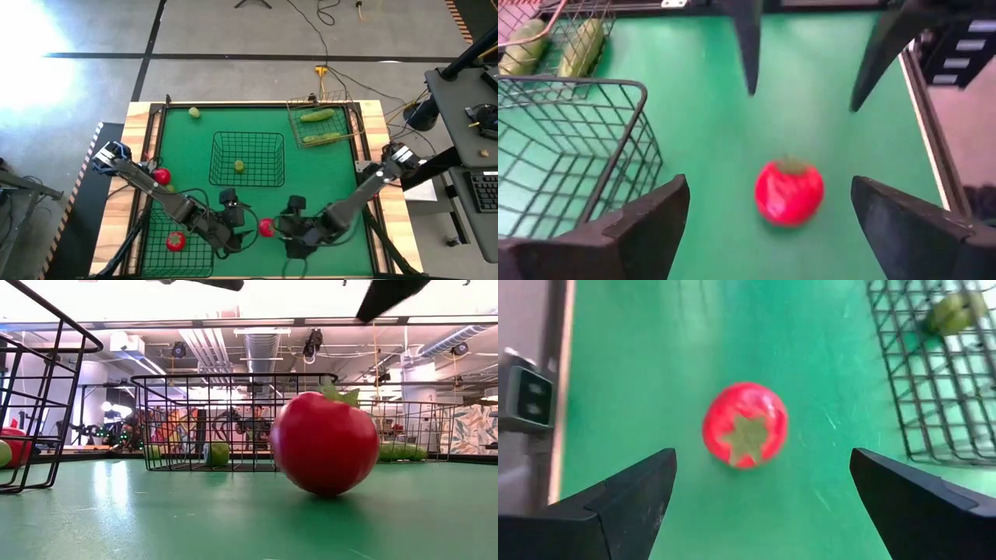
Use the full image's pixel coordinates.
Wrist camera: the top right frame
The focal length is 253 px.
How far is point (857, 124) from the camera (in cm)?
32.8
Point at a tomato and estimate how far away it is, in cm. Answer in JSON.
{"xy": [790, 191], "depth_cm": 22.4}
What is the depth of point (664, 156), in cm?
32.8
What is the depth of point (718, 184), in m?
0.30
